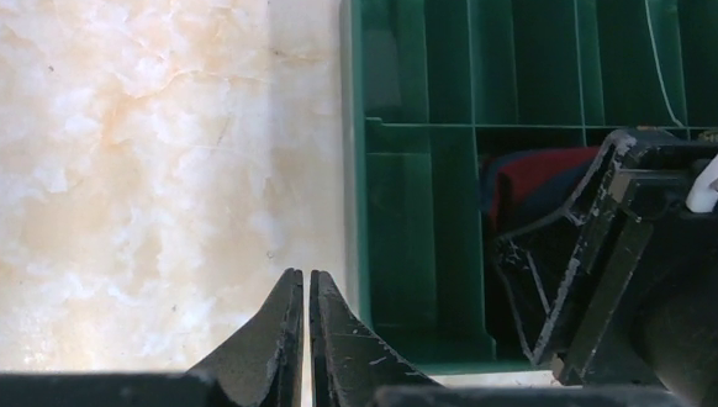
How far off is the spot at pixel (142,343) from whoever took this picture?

Approximately 293 millimetres.

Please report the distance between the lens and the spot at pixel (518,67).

Maybe 353 millimetres.

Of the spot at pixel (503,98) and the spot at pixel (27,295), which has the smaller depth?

The spot at pixel (27,295) is nearer.

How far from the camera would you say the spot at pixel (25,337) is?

The camera is 281 millimetres from the spot at pixel (25,337).

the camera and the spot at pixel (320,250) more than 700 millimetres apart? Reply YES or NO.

NO

